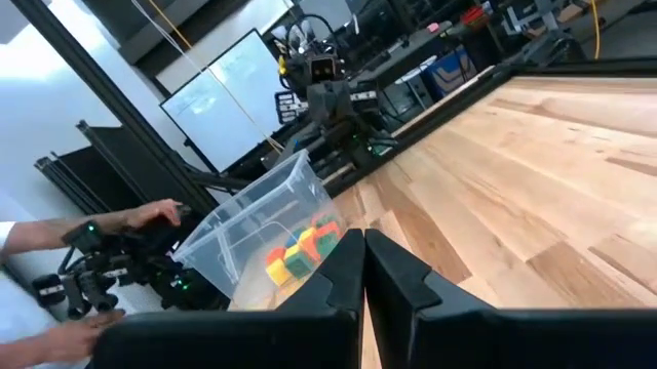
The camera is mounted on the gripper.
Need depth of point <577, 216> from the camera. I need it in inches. 12.1
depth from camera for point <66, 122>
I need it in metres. 2.601
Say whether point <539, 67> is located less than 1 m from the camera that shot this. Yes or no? yes
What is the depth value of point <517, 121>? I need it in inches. 21.0
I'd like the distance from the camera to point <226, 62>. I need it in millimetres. 3296
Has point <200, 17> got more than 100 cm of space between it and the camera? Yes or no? yes
